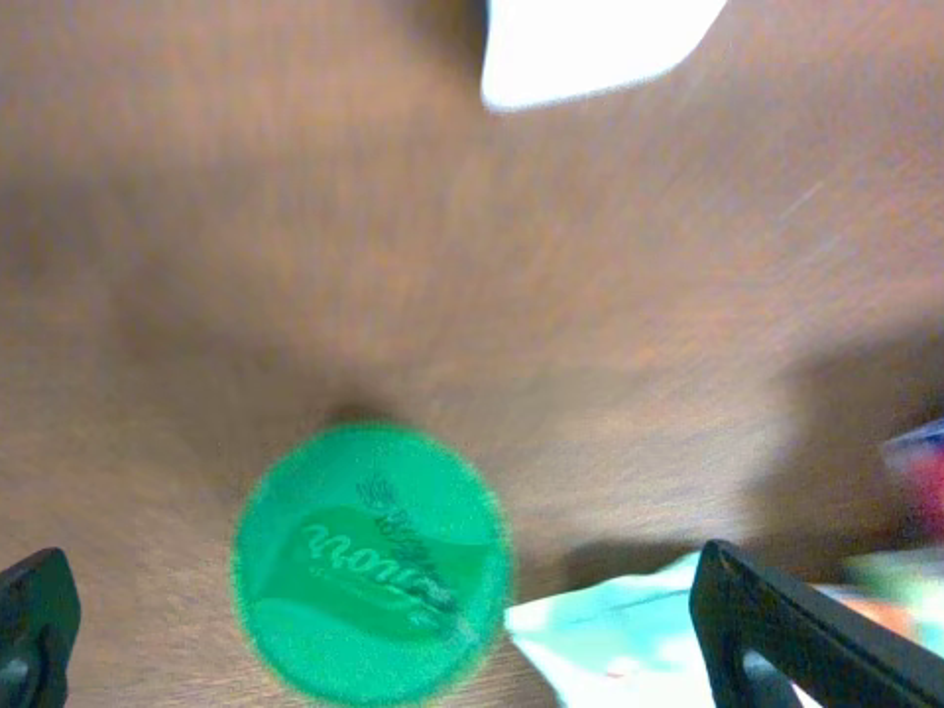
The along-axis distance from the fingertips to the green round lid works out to 31 mm.
